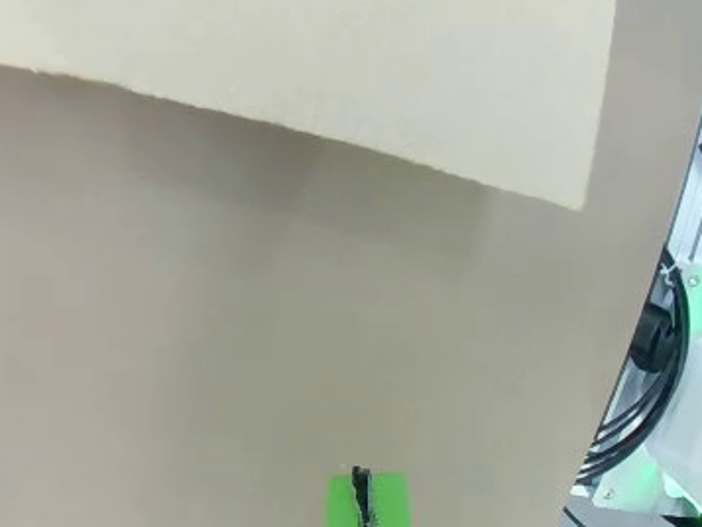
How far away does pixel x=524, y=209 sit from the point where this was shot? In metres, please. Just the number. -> 0.404
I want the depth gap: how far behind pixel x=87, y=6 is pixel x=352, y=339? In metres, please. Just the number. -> 0.184
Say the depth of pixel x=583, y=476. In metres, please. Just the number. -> 0.573
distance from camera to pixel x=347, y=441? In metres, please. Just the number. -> 0.432
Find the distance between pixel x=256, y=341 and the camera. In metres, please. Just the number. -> 0.410
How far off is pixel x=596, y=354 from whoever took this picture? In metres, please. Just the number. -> 0.433
